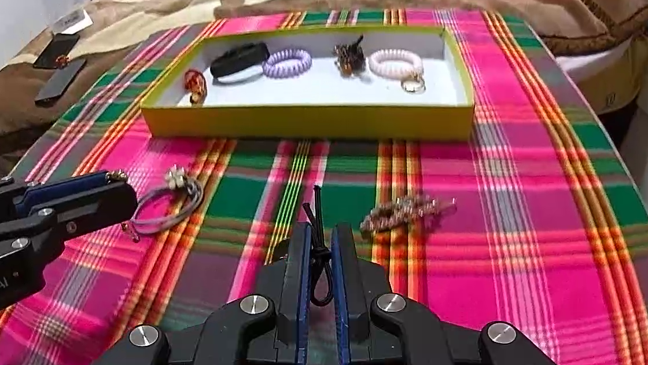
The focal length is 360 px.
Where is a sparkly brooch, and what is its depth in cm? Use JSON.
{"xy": [404, 210], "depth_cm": 20.4}
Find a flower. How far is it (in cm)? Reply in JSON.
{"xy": [166, 204], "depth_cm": 24.0}
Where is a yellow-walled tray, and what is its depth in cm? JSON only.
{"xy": [308, 121], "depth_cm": 26.8}
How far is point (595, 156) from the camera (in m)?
0.222
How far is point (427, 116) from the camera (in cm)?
24.8
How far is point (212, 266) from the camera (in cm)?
19.9
